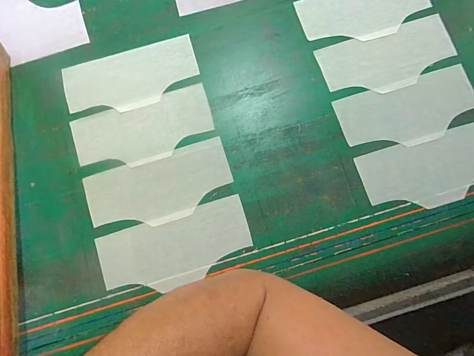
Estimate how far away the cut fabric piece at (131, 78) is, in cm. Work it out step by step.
Opposite edges: (65, 99), (197, 62)
Physical size: about 28.7 cm
Size in the image = sqrt((197 - 65)^2 + (99 - 62)^2) = 137 px
Focal length: about 300 px
Depth = focal length * physical size / size in the image = 300 * 28.7 / 137 = 62.8 cm
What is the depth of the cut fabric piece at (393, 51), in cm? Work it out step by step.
Opposite edges: (324, 79), (451, 41)
Physical size: about 27.5 cm
Size in the image = sqrt((451 - 324)^2 + (79 - 41)^2) = 133 px
Depth = focal length * physical size / size in the image = 300 * 27.5 / 133 = 62.0 cm
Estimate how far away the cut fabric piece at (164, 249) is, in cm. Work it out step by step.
Opposite edges: (102, 274), (249, 228)
Physical size: about 29.0 cm
Size in the image = sqrt((249 - 102)^2 + (274 - 228)^2) = 154 px
Depth = focal length * physical size / size in the image = 300 * 29.0 / 154 = 56.5 cm
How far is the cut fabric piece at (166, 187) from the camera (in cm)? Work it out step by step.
Opposite edges: (88, 211), (230, 168)
Physical size: about 28.6 cm
Size in the image = sqrt((230 - 88)^2 + (211 - 168)^2) = 148 px
Depth = focal length * physical size / size in the image = 300 * 28.6 / 148 = 58.0 cm
